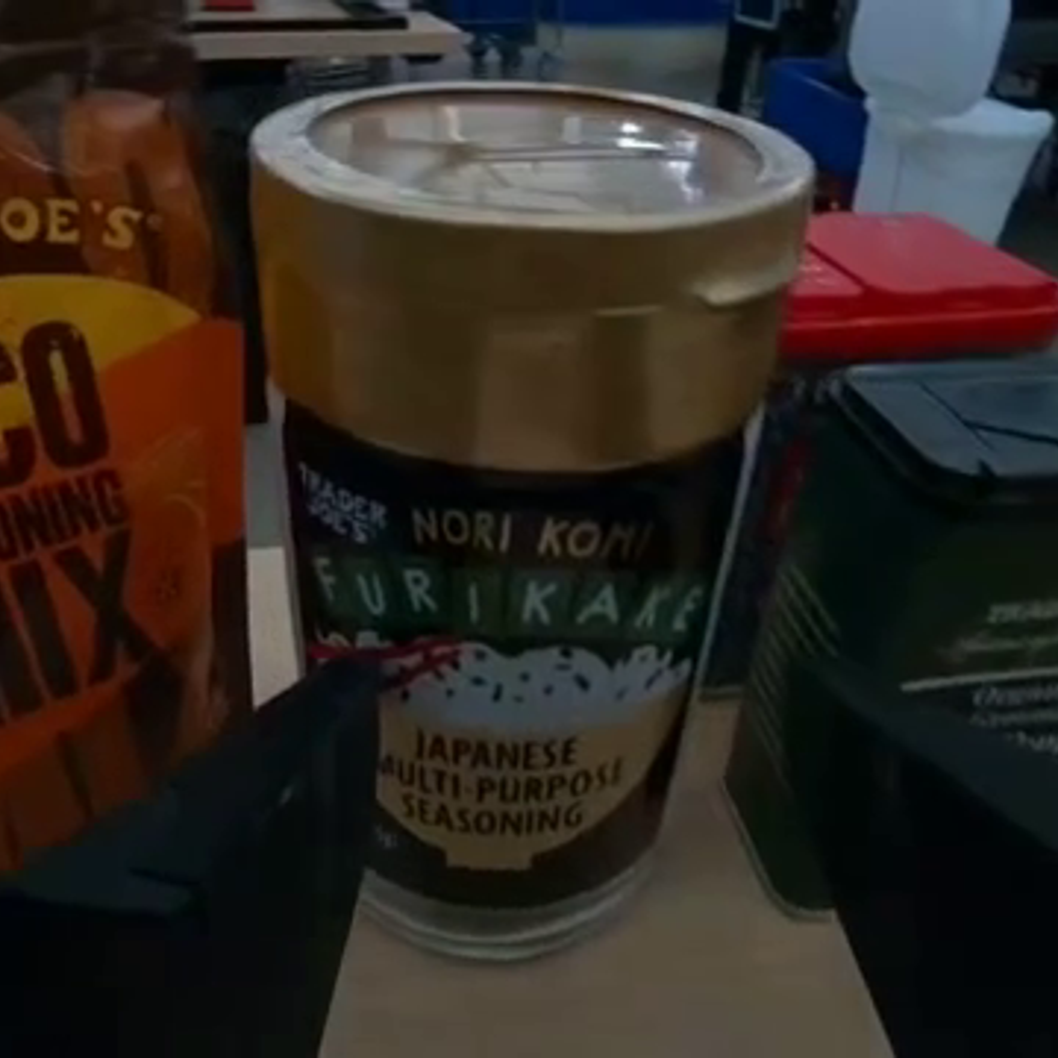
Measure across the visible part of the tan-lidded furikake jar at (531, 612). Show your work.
Actual size ≈ 12.0 cm
Edge pixels: (531, 83), (531, 956)
Size in the image = 956 - 83 = 873 px
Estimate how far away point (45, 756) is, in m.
0.137
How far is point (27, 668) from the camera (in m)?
0.129
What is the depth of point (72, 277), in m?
0.112
